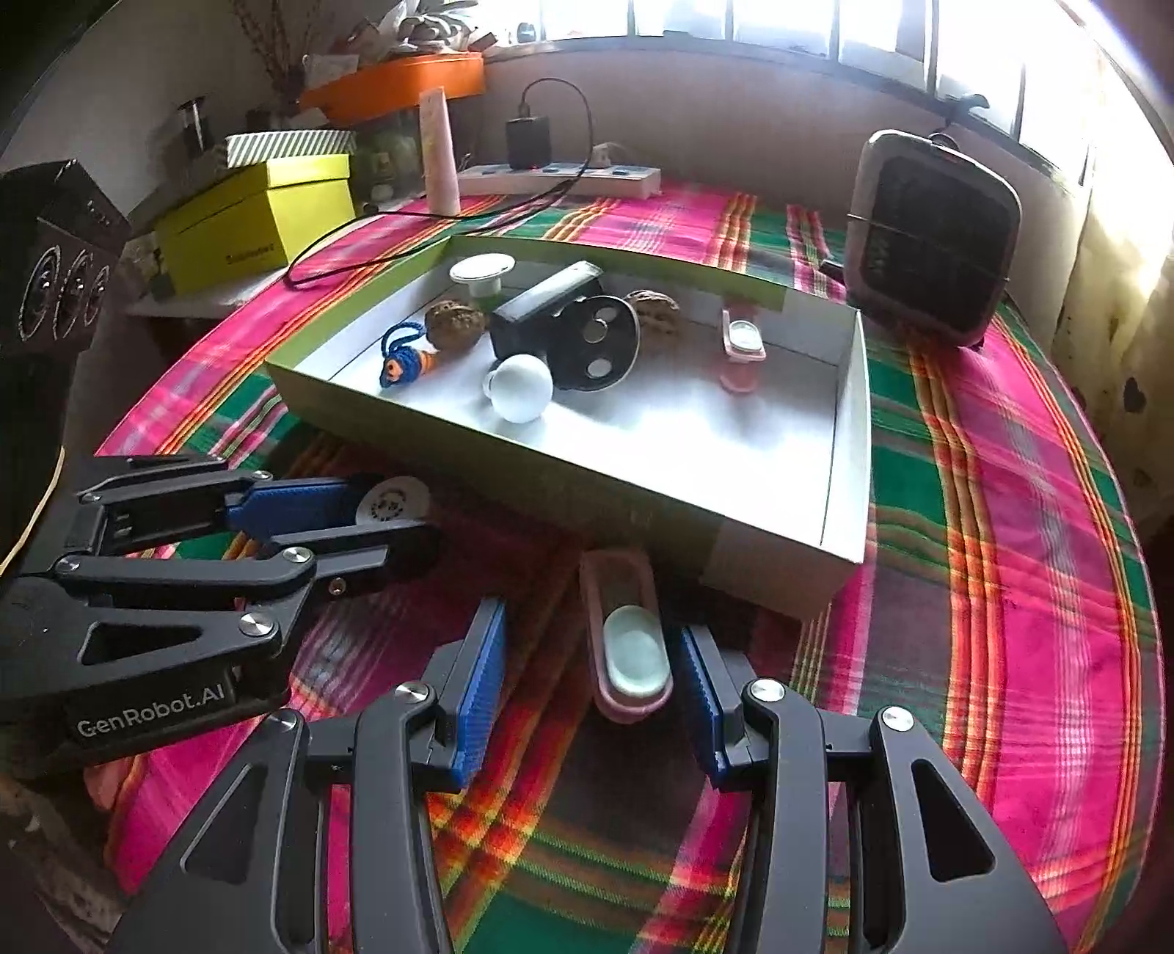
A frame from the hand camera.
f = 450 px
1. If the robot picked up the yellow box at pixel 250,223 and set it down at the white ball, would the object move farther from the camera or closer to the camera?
Closer
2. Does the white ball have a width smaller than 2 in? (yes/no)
Yes
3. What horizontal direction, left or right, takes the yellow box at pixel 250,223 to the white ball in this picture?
Right
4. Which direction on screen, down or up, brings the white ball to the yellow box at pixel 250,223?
Up
